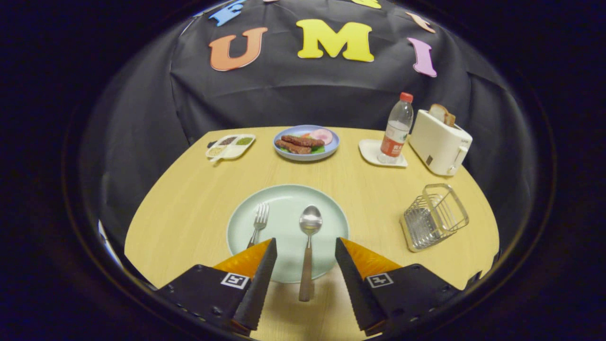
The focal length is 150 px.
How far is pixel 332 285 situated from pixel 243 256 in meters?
0.16

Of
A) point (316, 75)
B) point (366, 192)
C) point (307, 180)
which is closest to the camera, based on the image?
point (366, 192)

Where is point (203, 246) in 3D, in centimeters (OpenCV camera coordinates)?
(-19.8, 16.0, 20.4)

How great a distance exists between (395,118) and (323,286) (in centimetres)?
41.3

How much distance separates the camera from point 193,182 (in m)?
0.35

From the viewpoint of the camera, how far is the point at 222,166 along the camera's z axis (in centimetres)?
40.2

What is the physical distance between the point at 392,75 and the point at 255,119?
2.336 ft

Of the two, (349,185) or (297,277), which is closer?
(297,277)

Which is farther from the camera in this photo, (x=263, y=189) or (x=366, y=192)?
(x=366, y=192)

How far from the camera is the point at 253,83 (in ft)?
1.78

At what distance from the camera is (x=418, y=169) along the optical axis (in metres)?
0.37

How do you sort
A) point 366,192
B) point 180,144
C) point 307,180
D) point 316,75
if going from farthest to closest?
point 180,144
point 316,75
point 307,180
point 366,192

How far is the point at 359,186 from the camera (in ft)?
1.08

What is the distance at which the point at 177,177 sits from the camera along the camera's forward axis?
1.201ft

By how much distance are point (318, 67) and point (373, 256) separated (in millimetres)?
714

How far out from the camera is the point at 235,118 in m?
0.67

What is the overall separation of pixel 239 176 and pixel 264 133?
0.909 ft

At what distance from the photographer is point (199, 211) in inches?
10.65

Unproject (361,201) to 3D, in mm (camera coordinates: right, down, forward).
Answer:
(111, 67, 294)

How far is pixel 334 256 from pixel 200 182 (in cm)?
38.8

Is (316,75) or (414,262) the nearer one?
(414,262)

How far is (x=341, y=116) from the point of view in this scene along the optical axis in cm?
64.7

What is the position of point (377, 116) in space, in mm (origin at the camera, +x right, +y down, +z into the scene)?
(333, -312, 628)
